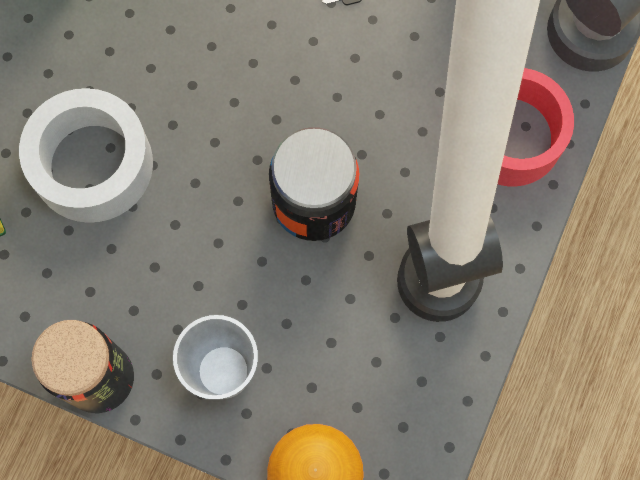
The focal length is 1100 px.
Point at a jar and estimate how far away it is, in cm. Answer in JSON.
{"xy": [314, 183], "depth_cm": 90.3}
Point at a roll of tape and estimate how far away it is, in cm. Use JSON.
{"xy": [71, 119], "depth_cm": 99.7}
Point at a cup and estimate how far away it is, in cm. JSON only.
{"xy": [215, 357], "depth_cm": 96.5}
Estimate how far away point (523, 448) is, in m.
1.732
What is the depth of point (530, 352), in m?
1.770
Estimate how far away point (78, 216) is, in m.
0.982
